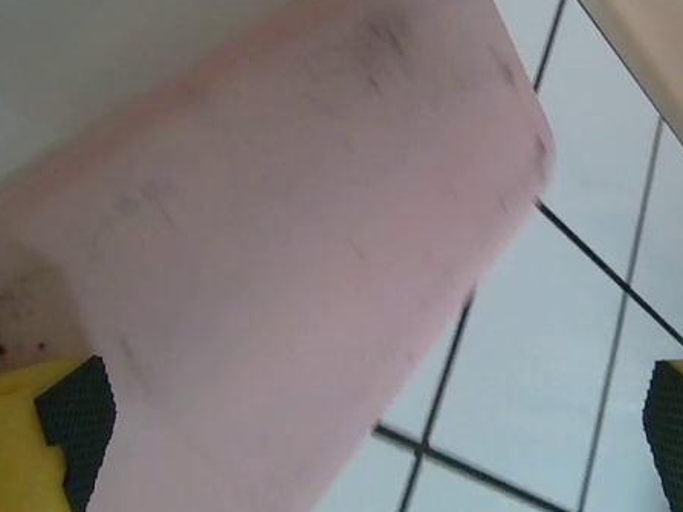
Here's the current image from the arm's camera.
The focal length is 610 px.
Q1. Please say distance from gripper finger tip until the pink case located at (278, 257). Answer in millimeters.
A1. 55

